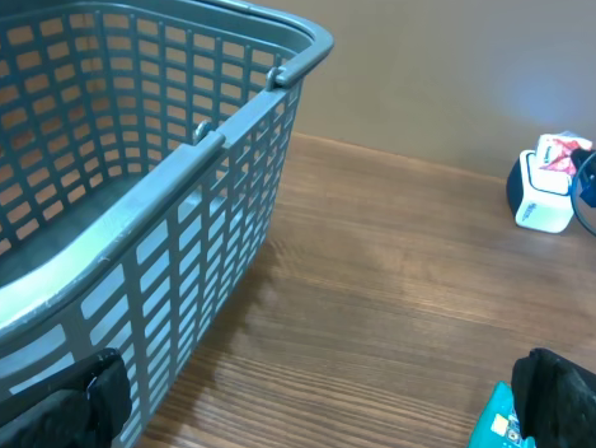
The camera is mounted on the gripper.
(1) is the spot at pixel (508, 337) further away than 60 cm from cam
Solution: no
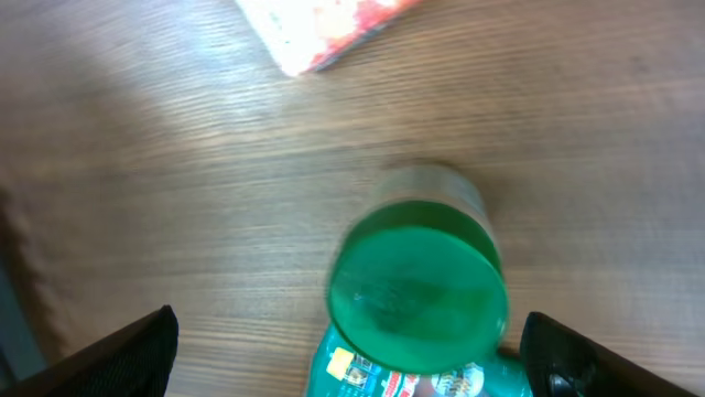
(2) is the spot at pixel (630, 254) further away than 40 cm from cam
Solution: no
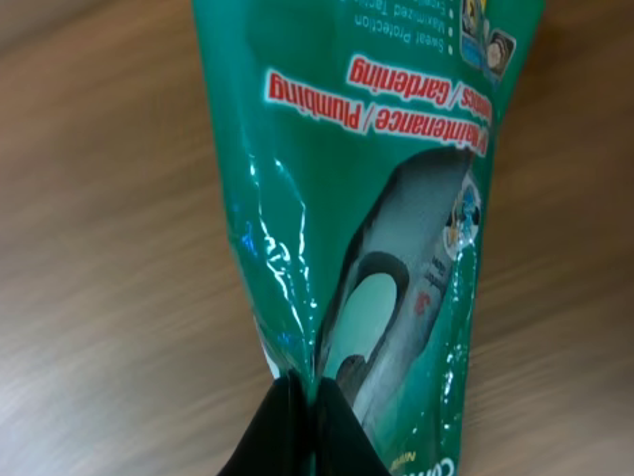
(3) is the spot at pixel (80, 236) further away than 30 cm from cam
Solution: no
